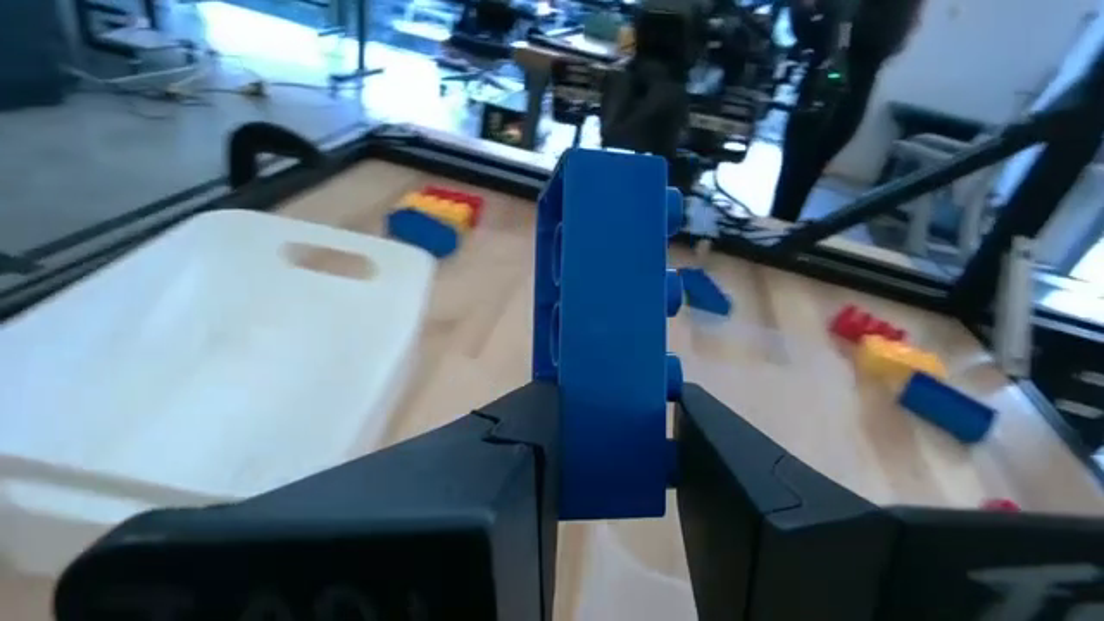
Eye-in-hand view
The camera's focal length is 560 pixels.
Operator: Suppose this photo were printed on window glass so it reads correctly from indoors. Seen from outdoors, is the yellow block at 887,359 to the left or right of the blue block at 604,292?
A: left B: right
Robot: A
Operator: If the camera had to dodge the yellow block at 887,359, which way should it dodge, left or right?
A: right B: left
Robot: B
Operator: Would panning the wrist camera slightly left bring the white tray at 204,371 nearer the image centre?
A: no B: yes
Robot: B
